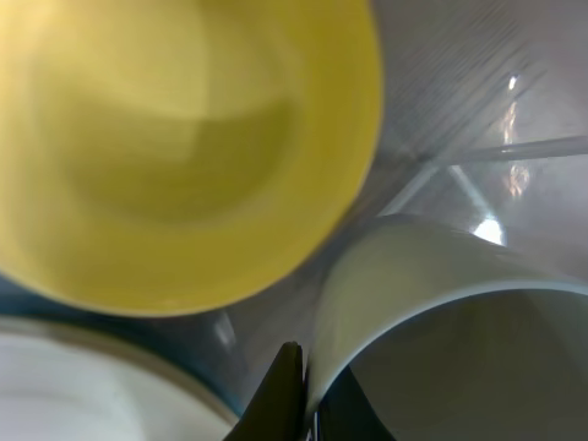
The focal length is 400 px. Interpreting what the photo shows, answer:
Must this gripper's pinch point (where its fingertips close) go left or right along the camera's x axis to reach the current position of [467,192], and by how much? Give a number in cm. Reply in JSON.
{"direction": "right", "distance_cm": 8.8}

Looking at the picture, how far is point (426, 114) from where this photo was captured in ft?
0.632

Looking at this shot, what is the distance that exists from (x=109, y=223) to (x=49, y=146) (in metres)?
0.032

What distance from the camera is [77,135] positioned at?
139mm

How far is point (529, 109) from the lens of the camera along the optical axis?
0.207 meters

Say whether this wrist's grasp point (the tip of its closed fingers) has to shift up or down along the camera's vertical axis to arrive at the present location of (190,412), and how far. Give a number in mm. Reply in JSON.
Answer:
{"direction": "down", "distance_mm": 36}

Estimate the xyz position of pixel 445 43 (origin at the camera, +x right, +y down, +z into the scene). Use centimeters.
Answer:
(7.3, -8.6, 18.8)

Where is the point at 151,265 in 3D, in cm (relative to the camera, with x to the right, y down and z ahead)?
(-4.6, 1.4, 13.0)

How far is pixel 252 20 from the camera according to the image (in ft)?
0.458

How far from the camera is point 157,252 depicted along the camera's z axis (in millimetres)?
135

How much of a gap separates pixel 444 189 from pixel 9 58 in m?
0.186

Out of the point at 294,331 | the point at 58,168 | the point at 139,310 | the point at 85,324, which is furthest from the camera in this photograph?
the point at 294,331

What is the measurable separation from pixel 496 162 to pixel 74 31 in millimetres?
198

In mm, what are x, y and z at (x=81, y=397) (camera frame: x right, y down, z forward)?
(-77, 64, 147)

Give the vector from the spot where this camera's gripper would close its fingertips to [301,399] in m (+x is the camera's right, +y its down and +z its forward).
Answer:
(-0.003, 0.000, -0.020)

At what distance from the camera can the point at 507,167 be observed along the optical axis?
8.27 inches

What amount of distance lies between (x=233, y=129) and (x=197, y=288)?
0.200 feet

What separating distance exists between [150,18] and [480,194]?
0.573 feet

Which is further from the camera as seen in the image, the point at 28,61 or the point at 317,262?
the point at 317,262

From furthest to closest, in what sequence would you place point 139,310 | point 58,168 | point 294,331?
1. point 294,331
2. point 58,168
3. point 139,310

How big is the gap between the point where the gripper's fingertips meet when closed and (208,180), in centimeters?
8.0

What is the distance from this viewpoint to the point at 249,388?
197 millimetres

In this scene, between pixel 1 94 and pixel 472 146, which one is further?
pixel 472 146

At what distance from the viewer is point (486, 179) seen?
208 millimetres

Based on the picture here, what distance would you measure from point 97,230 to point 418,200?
14.5 cm

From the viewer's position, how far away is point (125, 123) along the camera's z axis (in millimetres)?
143
